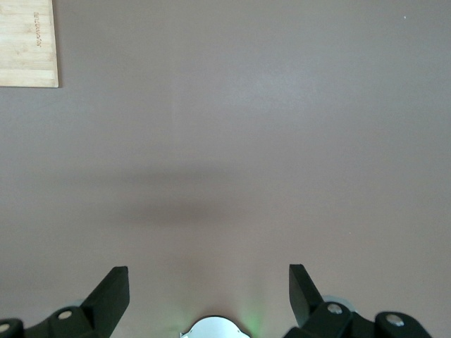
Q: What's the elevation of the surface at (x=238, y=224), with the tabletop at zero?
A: 0.00 meters
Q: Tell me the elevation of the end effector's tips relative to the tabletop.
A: 0.49 meters
